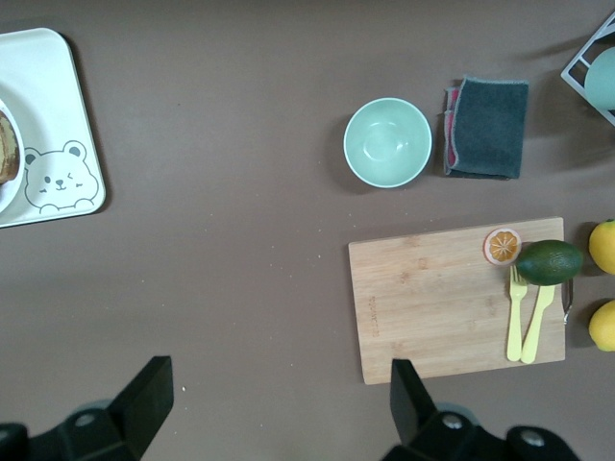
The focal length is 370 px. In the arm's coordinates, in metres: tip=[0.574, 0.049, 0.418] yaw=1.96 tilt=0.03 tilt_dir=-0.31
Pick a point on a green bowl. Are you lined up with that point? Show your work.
Green bowl: at (387, 136)
Going straight down, the gripper lands at: (305, 233)
Error right in the image ≈ 0.122 m
Error up in the image ≈ 0.142 m
Image right, in the arm's axes = (cos(yaw), sin(yaw)) = (cos(1.96), sin(1.96)) = (-0.379, 0.925)
Image up, in the arm's axes = (-sin(yaw), cos(yaw)) = (-0.925, -0.379)
Move = error right * image right + error up * image up = 0.122 * (-0.379, 0.925) + 0.142 * (-0.925, -0.379) = (-0.178, 0.059) m
New position = tip + move = (0.574, 0.049) + (-0.178, 0.059) = (0.396, 0.108) m
Length of the move = sqrt((-0.178)^2 + 0.059^2) = 0.188 m
Lined up (within 0.02 m)? 0.188 >= 0.02, so no
